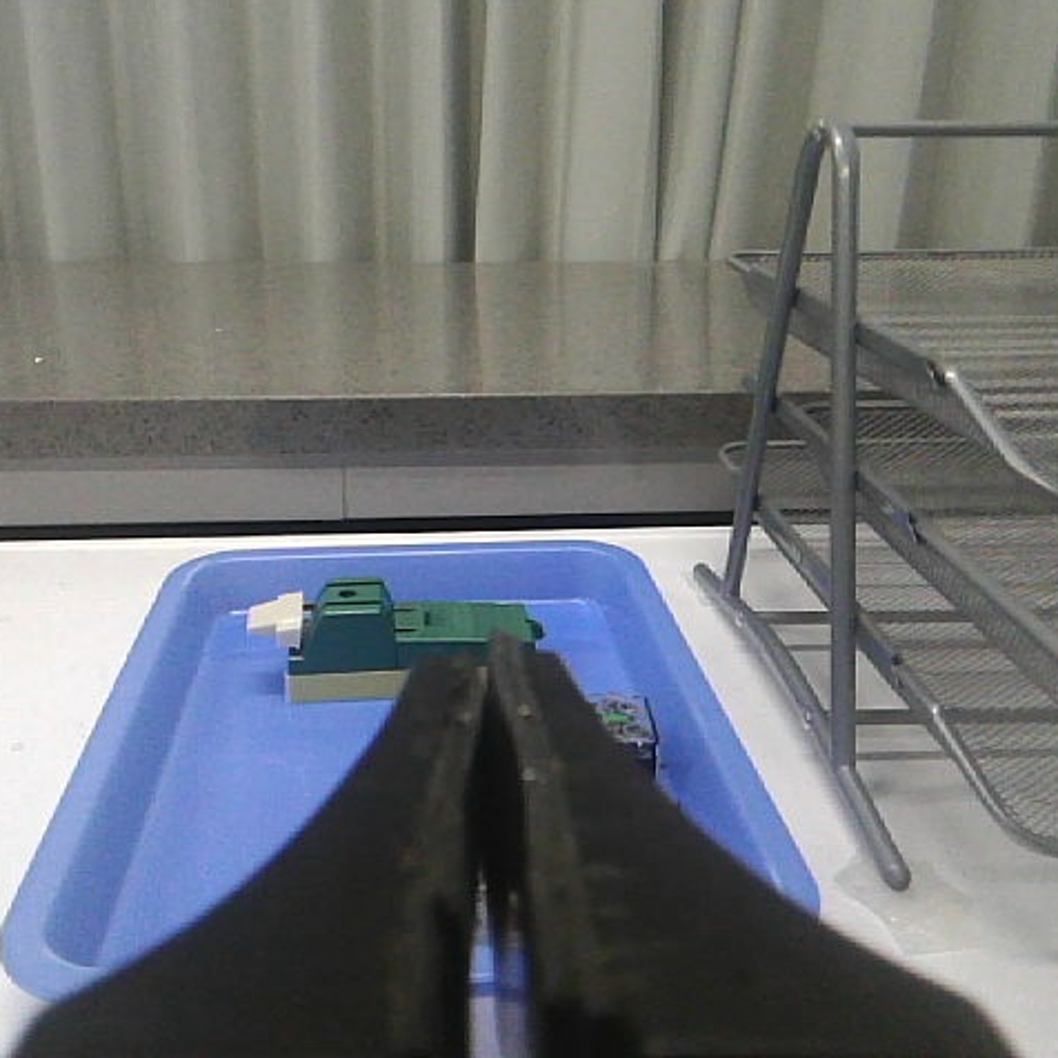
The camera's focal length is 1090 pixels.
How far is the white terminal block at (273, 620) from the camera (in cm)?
52.6
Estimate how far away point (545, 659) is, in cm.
11.5
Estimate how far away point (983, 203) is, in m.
1.360
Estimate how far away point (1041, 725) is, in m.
0.492
